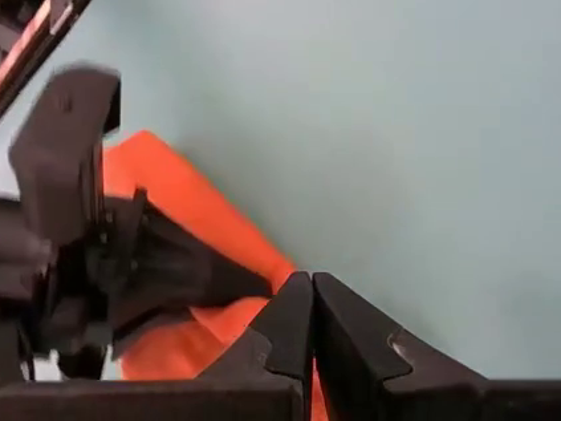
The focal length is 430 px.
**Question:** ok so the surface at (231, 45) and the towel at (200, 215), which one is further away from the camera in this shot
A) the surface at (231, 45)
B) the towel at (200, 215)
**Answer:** A) the surface at (231, 45)

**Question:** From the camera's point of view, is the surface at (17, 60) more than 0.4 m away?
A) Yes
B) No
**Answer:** A) Yes

